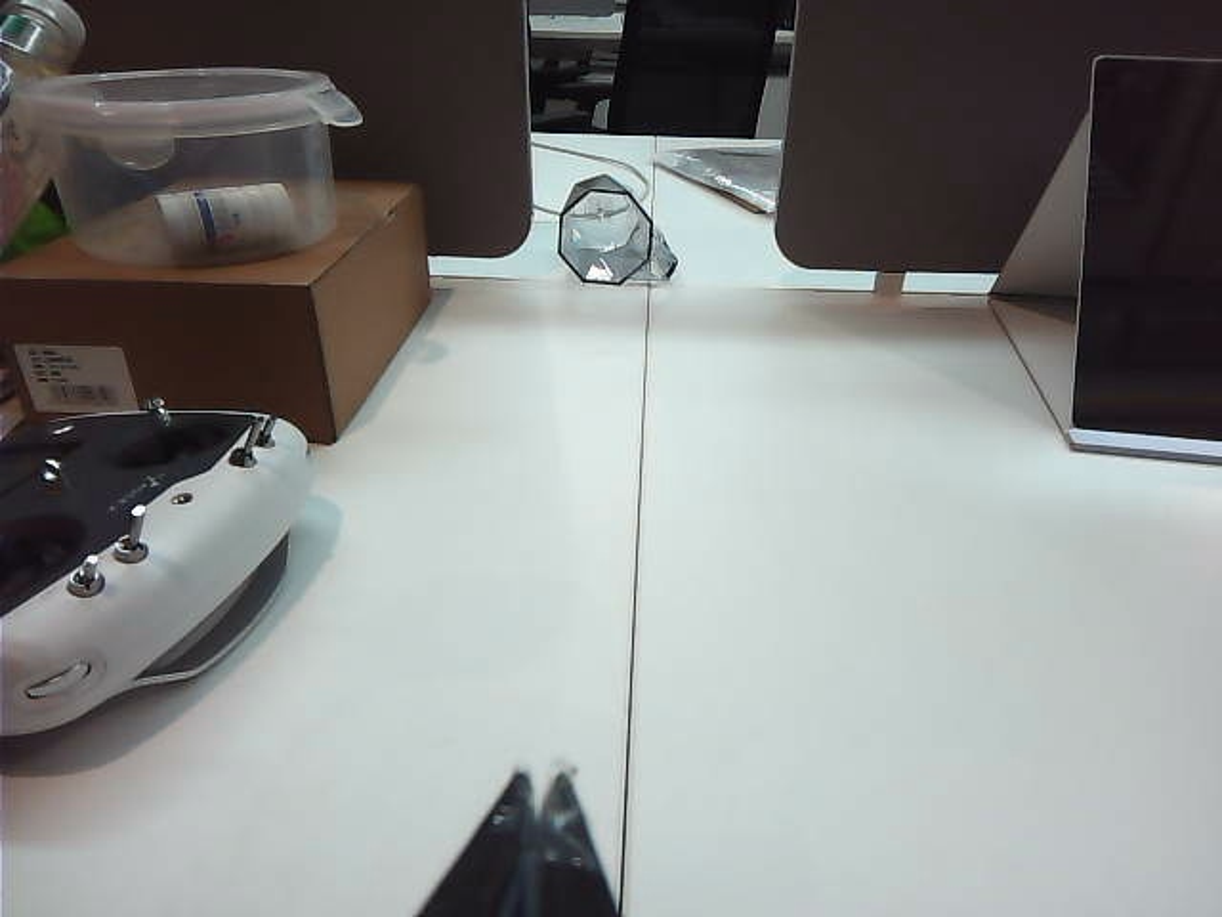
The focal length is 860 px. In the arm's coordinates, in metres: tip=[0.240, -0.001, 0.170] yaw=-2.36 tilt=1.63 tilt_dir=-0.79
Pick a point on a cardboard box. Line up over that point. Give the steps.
Cardboard box: pixel (230, 306)
Going straight down, the gripper lands: below the image
Gap right in the image ≈ -0.192 m
Gap up in the image ≈ 0.361 m
Image right, in the arm's axes = (cos(yaw), sin(yaw)) = (cos(-2.36), sin(-2.36)) = (-0.710, -0.704)
Image up, in the arm's axes = (-sin(yaw), cos(yaw)) = (0.704, -0.710)
Move = gap right × image right + gap up × image up = -0.192 × (-0.710, -0.704) + 0.361 × (0.704, -0.710) = (0.390, -0.121) m
New position = tip + move = (0.240, -0.001) + (0.390, -0.121) = (0.630, -0.122) m
Length of the move = √(0.390² + (-0.121)²) = 0.408 m
Lined up before the move (within 0.02 m)? 0.408 ≥ 0.02, so no
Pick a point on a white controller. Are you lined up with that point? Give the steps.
White controller: pixel (125, 554)
Going straight down, the gripper lands: below the image
Gap right in the image ≈ -0.156 m
Gap up in the image ≈ 0.178 m
Image right, in the arm's axes = (cos(yaw), sin(yaw)) = (cos(-2.36), sin(-2.36)) = (-0.710, -0.704)
Image up, in the arm's axes = (-sin(yaw), cos(yaw)) = (0.704, -0.710)
Move = gap right × image right + gap up × image up = -0.156 × (-0.710, -0.704) + 0.178 × (0.704, -0.710) = (0.236, -0.017) m
New position = tip + move = (0.240, -0.001) + (0.236, -0.017) = (0.476, -0.018) m
Length of the move = √(0.236² + (-0.017)²) = 0.237 m
Lined up (within 0.02 m)? 0.237 ≥ 0.02, so no
